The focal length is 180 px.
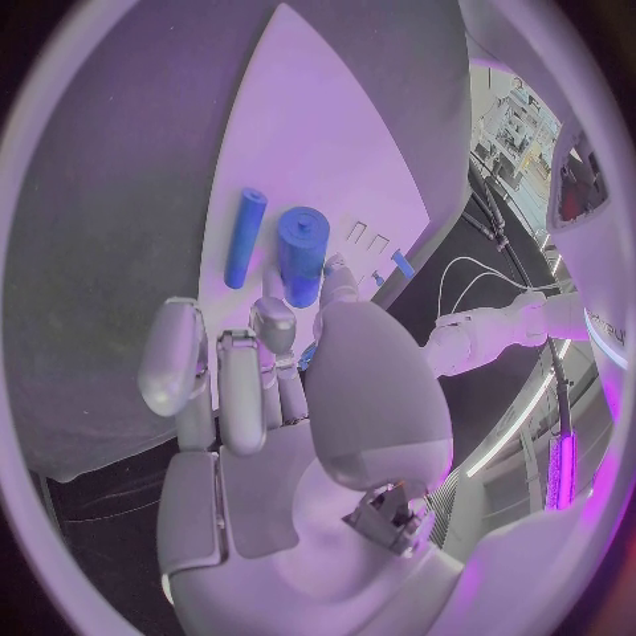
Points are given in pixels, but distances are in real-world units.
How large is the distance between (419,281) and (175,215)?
0.854 meters

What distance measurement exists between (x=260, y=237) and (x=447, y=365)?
0.419m

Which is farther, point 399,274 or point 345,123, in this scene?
point 399,274

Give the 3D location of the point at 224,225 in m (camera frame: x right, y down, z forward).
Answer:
(-0.050, -0.042, 0.090)

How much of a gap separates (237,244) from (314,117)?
7.2cm

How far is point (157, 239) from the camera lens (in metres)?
0.071

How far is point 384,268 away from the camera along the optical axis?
30.8 cm

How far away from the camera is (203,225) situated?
3.40 inches

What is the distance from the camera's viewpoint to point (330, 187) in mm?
117

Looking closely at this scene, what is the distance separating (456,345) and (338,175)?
0.390m

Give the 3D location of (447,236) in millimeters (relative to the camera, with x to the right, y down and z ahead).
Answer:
(565, -270, 589)

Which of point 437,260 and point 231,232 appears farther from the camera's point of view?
point 437,260

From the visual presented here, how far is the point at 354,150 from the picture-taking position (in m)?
0.104

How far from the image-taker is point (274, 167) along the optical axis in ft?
0.277

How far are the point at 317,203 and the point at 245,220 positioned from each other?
0.060 meters

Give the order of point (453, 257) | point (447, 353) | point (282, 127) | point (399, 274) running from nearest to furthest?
point (282, 127) → point (447, 353) → point (399, 274) → point (453, 257)

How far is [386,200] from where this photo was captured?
16.9cm

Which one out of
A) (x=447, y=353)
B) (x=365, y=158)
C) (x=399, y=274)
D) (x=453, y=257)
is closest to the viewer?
(x=365, y=158)

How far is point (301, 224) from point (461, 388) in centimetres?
115.8

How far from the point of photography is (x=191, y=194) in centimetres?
7.0

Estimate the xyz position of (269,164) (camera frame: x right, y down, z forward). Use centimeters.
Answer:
(-2.3, -6.6, 8.2)

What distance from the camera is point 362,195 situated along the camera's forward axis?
0.142 meters

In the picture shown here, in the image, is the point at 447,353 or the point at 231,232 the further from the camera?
the point at 447,353
